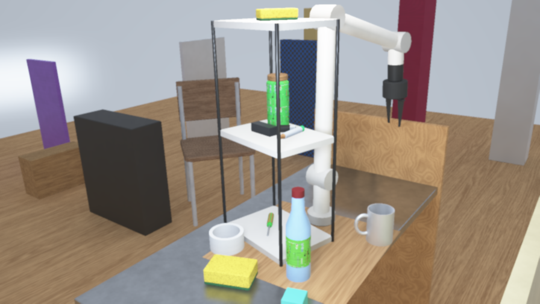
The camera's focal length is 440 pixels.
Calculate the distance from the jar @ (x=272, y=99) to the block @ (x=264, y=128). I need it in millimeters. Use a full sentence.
The actual distance between the jar @ (x=272, y=99) and the block @ (x=264, y=128) is close to 88 mm.
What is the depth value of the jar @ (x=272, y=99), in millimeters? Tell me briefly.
The depth of the jar @ (x=272, y=99) is 1186 mm.
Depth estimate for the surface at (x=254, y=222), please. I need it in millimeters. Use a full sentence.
The camera sees the surface at (x=254, y=222) at a depth of 1322 mm.
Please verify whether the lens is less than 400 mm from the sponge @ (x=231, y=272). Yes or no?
No.
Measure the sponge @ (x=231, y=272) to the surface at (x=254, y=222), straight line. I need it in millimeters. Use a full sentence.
The direct distance between the sponge @ (x=231, y=272) and the surface at (x=254, y=222) works out to 295 mm.
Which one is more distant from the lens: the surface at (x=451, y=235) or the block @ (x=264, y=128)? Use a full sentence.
Seen from the camera, of the surface at (x=451, y=235) and the block @ (x=264, y=128) the further one is the surface at (x=451, y=235).
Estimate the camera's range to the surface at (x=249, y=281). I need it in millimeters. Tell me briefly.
The depth of the surface at (x=249, y=281) is 1031 mm.
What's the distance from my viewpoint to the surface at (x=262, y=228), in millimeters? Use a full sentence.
The camera's distance to the surface at (x=262, y=228) comes out to 1283 mm.
